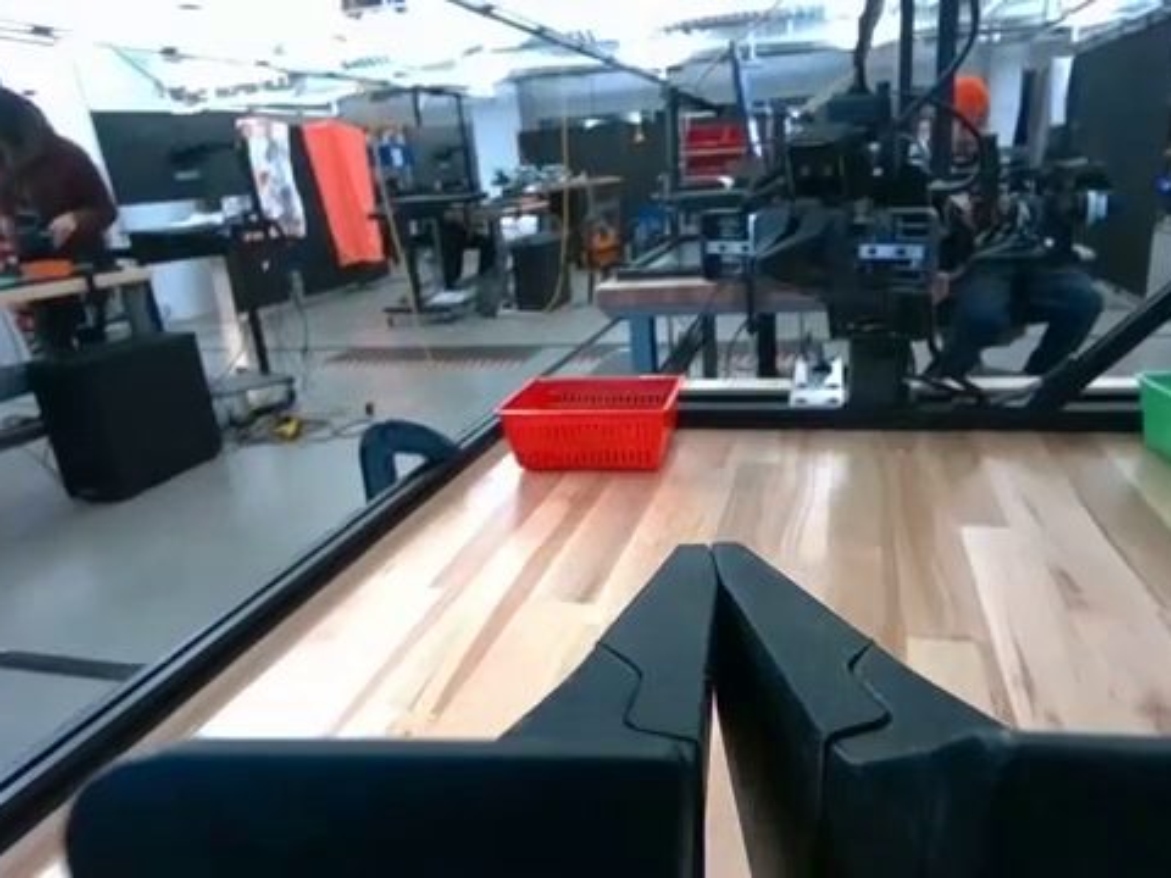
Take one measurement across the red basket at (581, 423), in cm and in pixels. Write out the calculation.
Physical size ≈ 14.4 cm
Opposite edges: (503, 423), (674, 423)
Size in pixels = 674 − 503 = 171 px
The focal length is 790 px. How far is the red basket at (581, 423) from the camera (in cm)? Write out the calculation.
Distance = focal length × physical size / size in pixels = 790 × 14.4 / 171 = 66.5 cm
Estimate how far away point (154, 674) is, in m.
0.403
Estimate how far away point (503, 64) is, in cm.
457.2
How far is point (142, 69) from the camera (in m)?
4.391
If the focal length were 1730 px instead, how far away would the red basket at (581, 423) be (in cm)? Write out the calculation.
Distance = focal length × physical size / size in pixels = 1730 × 14.4 / 171 = 145.7 cm
